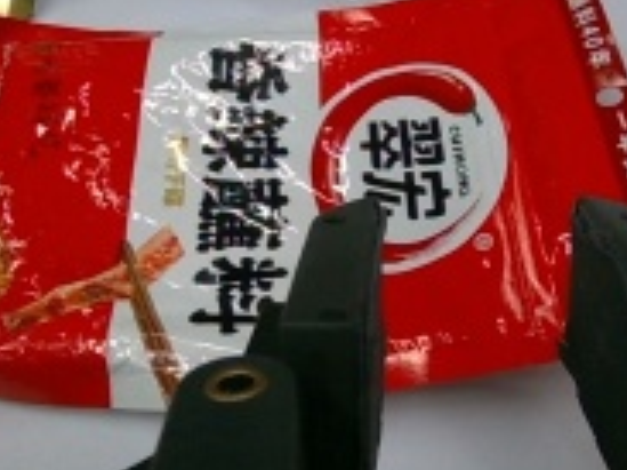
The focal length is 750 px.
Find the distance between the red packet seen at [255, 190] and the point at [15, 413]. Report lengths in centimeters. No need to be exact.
9 cm
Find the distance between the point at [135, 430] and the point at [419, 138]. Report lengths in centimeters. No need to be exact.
12 cm
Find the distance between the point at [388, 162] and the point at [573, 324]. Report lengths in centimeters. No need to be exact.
15 cm
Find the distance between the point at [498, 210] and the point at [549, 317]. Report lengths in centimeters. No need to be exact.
4 cm
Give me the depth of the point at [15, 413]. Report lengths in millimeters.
217 mm
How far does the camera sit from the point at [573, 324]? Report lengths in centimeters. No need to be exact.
9 cm
